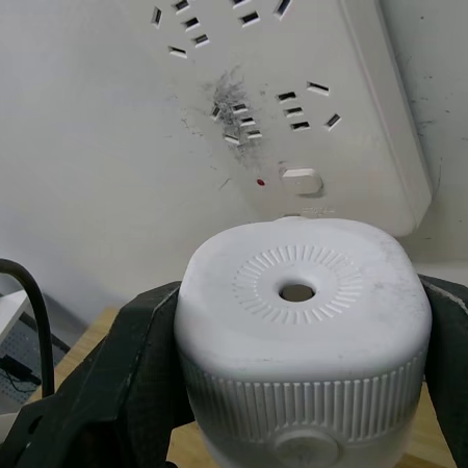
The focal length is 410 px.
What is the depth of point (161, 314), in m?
0.082
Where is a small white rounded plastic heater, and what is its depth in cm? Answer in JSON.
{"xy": [302, 322], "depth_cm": 8.1}
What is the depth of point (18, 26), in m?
0.252
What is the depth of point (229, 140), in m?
0.189
